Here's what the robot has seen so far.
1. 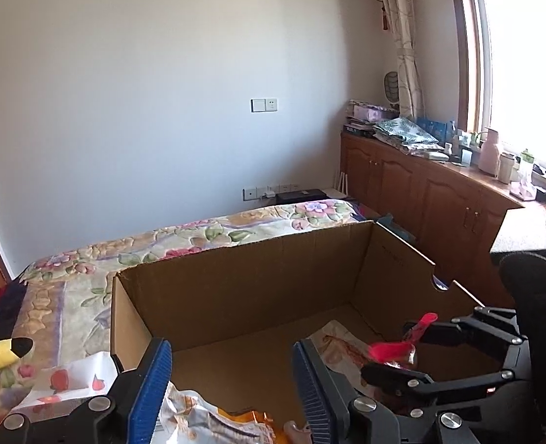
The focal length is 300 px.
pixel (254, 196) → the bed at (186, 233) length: 0.76 metres
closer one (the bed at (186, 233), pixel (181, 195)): the bed at (186, 233)
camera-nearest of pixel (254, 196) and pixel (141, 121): pixel (141, 121)
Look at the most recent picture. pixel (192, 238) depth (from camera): 0.94 metres
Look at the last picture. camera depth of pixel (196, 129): 1.43 metres
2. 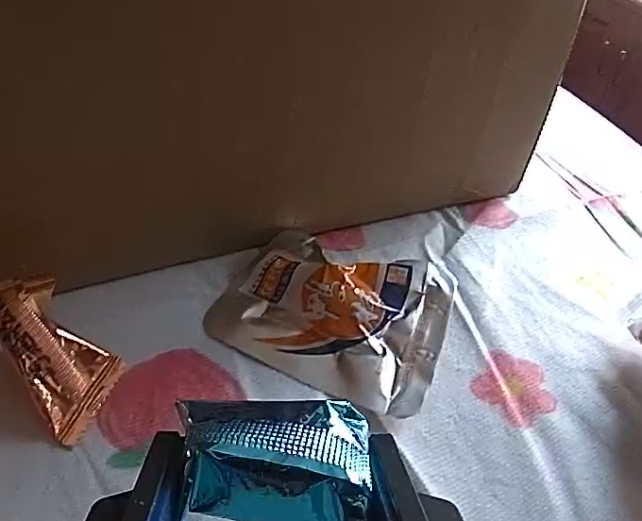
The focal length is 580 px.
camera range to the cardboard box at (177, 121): 0.16 metres
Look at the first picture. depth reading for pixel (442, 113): 1.37 metres
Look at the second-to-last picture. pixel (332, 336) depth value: 0.30 metres
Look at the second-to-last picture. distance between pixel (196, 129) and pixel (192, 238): 0.71 metres
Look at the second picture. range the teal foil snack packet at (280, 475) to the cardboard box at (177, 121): 0.11 metres
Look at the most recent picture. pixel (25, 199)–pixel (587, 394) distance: 0.19 metres
